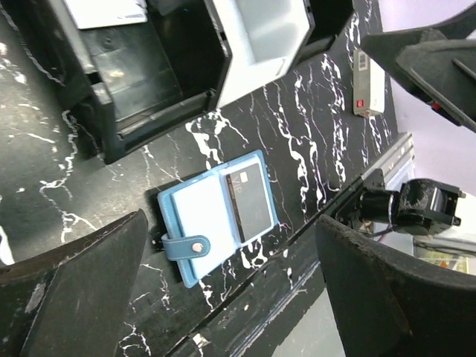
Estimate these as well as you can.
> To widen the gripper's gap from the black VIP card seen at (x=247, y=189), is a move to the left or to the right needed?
left
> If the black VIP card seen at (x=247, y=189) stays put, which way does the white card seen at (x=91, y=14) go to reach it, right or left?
right
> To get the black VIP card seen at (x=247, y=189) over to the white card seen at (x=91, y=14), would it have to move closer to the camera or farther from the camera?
closer
